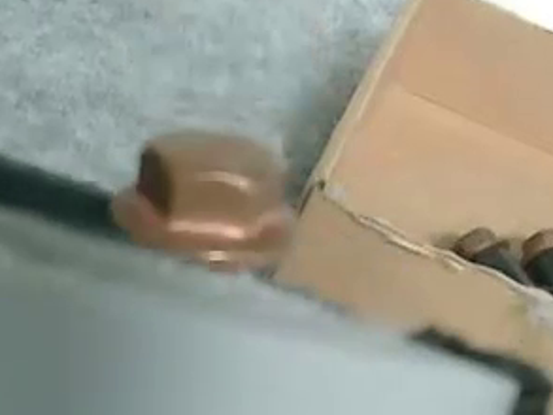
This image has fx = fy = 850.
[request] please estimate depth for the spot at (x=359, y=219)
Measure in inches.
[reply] 9.2 inches.
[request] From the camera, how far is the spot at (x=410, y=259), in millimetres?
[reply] 236 millimetres.
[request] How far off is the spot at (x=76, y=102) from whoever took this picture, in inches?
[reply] 12.2 inches.
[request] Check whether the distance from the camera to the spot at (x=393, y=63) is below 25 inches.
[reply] Yes.
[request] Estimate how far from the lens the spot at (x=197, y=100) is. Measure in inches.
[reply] 13.1 inches.
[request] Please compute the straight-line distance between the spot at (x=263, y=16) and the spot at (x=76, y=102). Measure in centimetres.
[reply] 11.6 centimetres.
